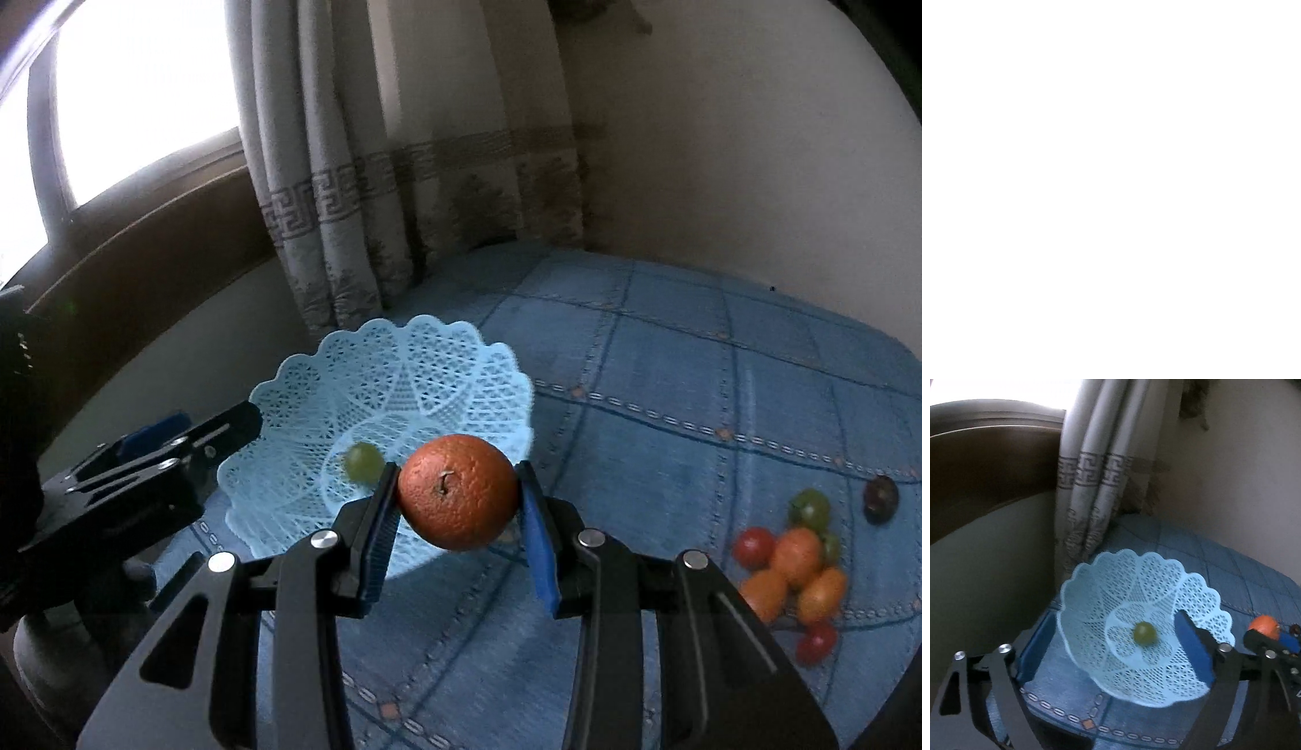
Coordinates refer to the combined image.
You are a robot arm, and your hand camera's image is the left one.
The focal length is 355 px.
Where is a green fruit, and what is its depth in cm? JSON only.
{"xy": [365, 461], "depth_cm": 22.2}
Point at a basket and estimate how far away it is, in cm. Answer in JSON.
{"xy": [415, 370], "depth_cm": 29.3}
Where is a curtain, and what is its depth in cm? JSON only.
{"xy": [358, 202], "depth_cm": 30.0}
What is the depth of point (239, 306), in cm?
32.7
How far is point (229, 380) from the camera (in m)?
0.34
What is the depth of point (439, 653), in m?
0.15
